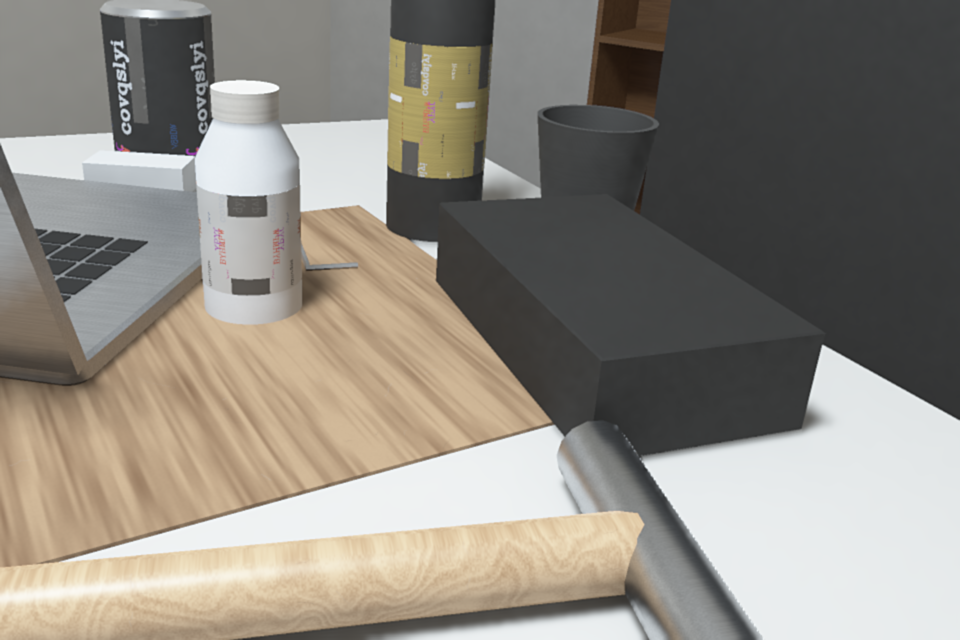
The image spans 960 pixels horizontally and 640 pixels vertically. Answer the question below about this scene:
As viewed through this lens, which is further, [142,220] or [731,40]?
[731,40]

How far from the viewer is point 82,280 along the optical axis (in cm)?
43.9

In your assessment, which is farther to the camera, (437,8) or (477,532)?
(437,8)

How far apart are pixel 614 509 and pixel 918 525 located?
123 millimetres

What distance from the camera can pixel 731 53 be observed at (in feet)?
2.93

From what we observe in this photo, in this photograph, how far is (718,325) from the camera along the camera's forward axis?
0.36 m

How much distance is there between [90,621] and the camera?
23.6 cm

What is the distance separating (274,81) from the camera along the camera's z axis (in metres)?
3.75

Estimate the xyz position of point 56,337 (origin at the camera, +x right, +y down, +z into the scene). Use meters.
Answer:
(-0.163, 0.007, 0.353)

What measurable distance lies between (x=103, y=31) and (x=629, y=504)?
528 millimetres

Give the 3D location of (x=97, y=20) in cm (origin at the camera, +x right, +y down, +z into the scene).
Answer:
(-124.3, -97.3, 297.8)

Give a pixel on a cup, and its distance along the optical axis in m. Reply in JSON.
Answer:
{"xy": [594, 151], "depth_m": 0.514}

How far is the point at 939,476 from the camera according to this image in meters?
0.36

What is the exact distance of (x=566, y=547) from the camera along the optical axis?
0.27m

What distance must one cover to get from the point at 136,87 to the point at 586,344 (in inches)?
17.20

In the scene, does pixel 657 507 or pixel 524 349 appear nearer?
pixel 657 507

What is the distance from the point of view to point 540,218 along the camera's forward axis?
0.47 m

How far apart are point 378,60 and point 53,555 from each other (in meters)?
3.79

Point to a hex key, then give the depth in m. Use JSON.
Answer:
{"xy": [325, 266], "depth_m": 0.503}
